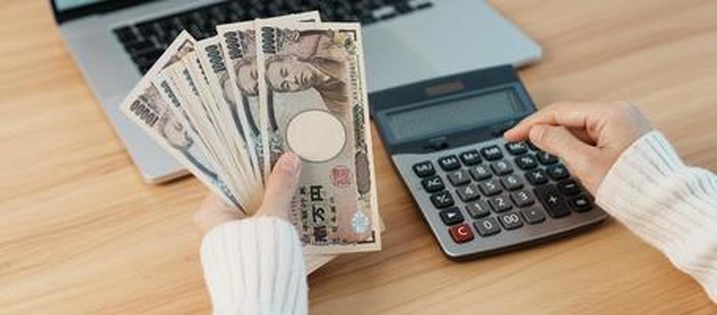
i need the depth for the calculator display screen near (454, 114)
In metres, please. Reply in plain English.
1.39 metres from the camera.
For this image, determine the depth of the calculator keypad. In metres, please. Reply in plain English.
Approximately 1.30 metres.
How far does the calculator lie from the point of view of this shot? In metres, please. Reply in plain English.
Roughly 1.32 metres from the viewpoint.
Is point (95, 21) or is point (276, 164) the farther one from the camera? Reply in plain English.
I'd go with point (95, 21).
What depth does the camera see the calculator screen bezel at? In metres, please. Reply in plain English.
Approximately 1.41 metres.
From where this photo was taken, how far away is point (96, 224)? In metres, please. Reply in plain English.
Somewhere near 1.32 metres.
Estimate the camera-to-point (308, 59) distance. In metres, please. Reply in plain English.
It's roughly 1.25 metres from the lens.
